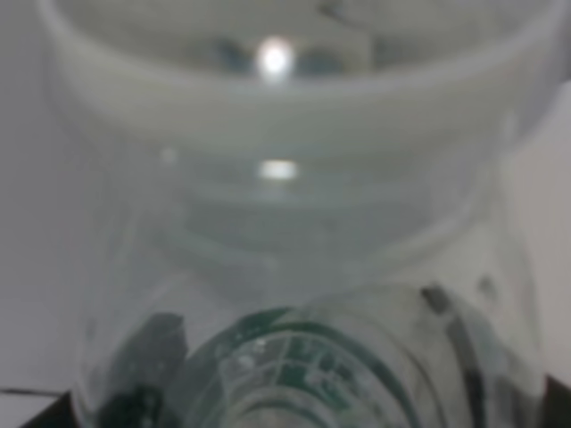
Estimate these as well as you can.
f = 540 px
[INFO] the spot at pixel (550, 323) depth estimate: 27 centimeters.
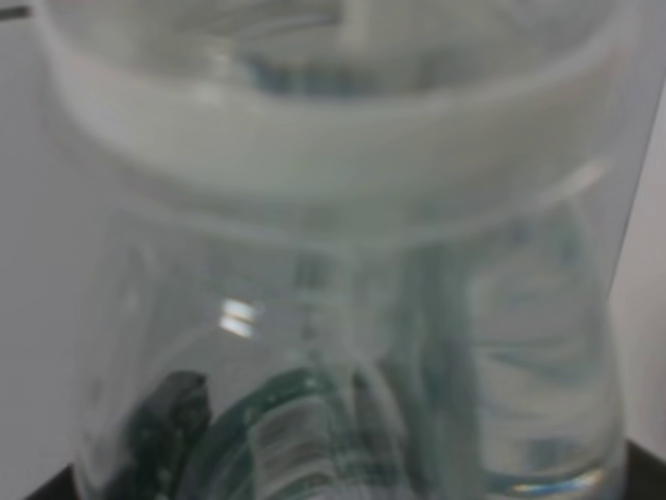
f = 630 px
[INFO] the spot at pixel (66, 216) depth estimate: 26 centimeters.
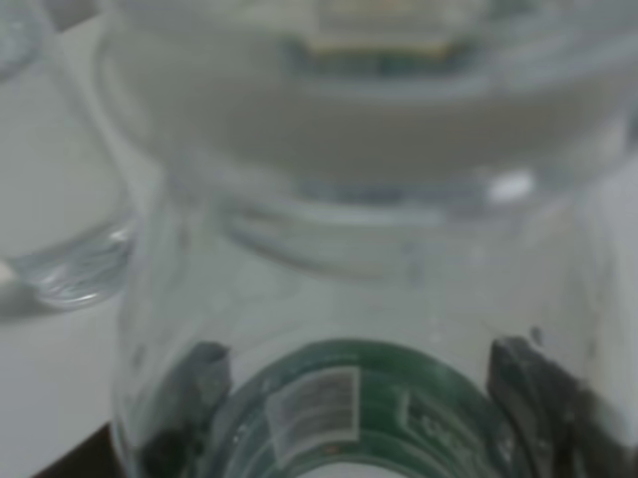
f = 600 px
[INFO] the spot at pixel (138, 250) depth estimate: 24 centimeters.
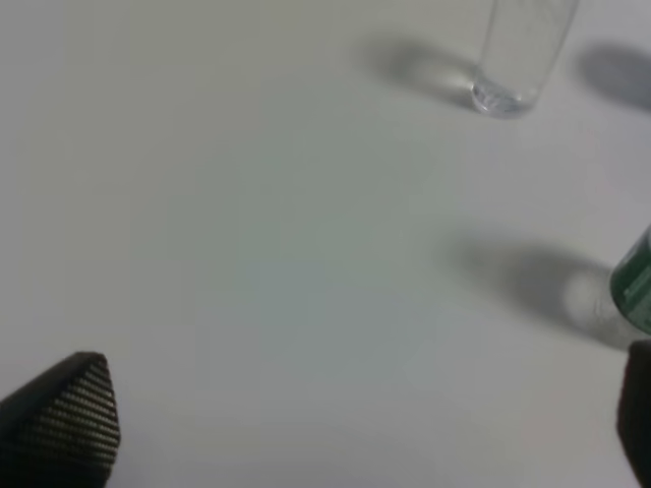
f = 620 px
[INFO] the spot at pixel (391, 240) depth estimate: 42 centimeters.
